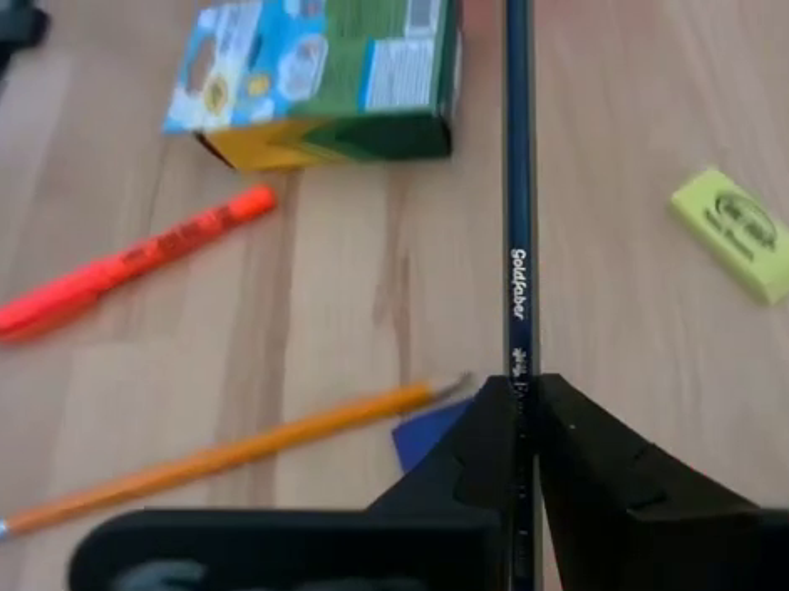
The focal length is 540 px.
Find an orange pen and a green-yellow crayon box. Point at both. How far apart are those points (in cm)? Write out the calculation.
Orange pen: at (61, 298), depth ≈ 21.9 cm
Green-yellow crayon box: at (319, 81), depth ≈ 21.0 cm
Difference across the image ≈ 13.7 cm
Depth difference = 21.9 - 21.0 = 0.9 cm
Distance = √(difference across the image² + depth difference²) = √(13.7² + 0.9²) = 13.7 cm
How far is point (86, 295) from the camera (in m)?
0.222
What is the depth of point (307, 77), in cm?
21.2
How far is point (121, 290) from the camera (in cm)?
22.6
